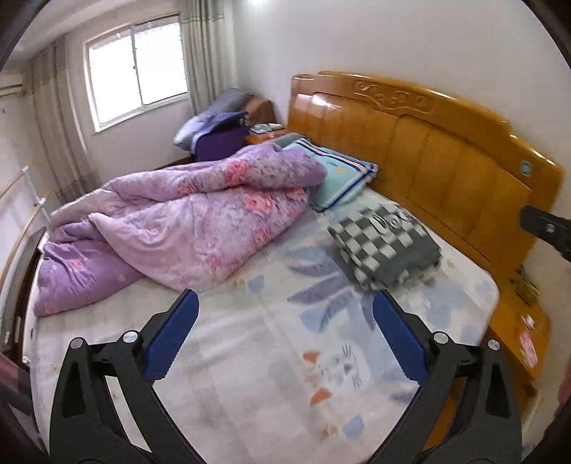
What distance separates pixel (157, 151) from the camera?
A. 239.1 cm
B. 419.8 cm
A.
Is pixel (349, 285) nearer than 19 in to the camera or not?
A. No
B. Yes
A.
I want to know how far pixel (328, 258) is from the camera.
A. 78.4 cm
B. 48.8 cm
A.
